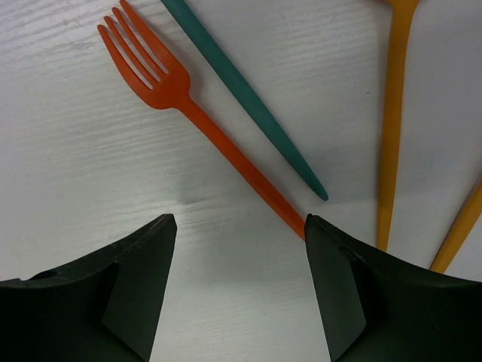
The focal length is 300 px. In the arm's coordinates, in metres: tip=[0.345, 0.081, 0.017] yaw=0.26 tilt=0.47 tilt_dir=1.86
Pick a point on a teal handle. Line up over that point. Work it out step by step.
Teal handle: pixel (248, 101)
Going straight down, the gripper lands at: (239, 209)
Error right in the image ≈ 0.006 m
Error up in the image ≈ 0.057 m
Image right, in the arm's axes = (cos(yaw), sin(yaw)) = (cos(0.26), sin(0.26)) = (0.966, 0.257)
Image up, in the arm's axes = (-sin(yaw), cos(yaw)) = (-0.257, 0.966)
Move = error right × image right + error up × image up = 0.006 × (0.966, 0.257) + 0.057 × (-0.257, 0.966) = (-0.009, 0.057) m
New position = tip + move = (0.345, 0.081) + (-0.009, 0.057) = (0.336, 0.138) m
Length of the move = √((-0.009)² + 0.057²) = 0.058 m
Lined up to begin with (within 0.02 m)? 0.058 ≥ 0.02, so no
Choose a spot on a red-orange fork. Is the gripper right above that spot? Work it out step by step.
Red-orange fork: pixel (203, 124)
Going straight down, the gripper lands at: (239, 209)
Error right in the image ≈ -0.016 m
Error up in the image ≈ 0.047 m
Image right, in the arm's axes = (cos(yaw), sin(yaw)) = (cos(0.26), sin(0.26)) = (0.966, 0.257)
Image up, in the arm's axes = (-sin(yaw), cos(yaw)) = (-0.257, 0.966)
Move = error right × image right + error up × image up = -0.016 × (0.966, 0.257) + 0.047 × (-0.257, 0.966) = (-0.028, 0.041) m
New position = tip + move = (0.345, 0.081) + (-0.028, 0.041) = (0.317, 0.122) m
Length of the move = √((-0.028)² + 0.041²) = 0.050 m
Lined up (within 0.02 m)? 0.050 ≥ 0.02, so no
